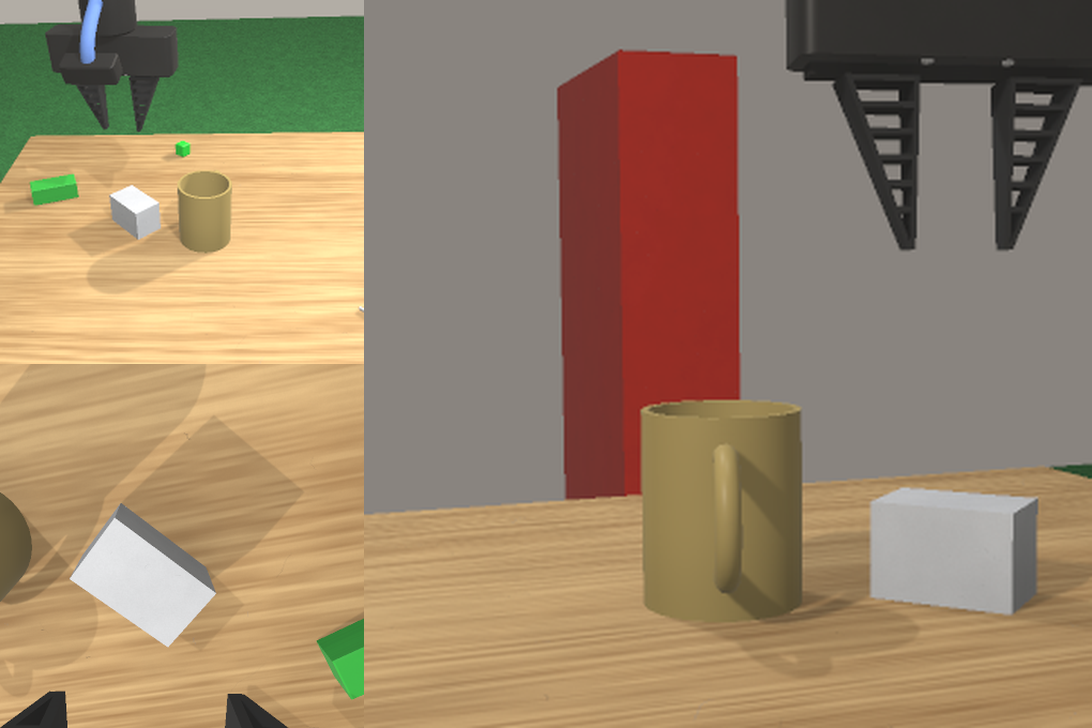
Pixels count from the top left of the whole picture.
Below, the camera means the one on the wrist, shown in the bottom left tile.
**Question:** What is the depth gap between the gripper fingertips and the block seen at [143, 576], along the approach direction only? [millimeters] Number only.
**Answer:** 105

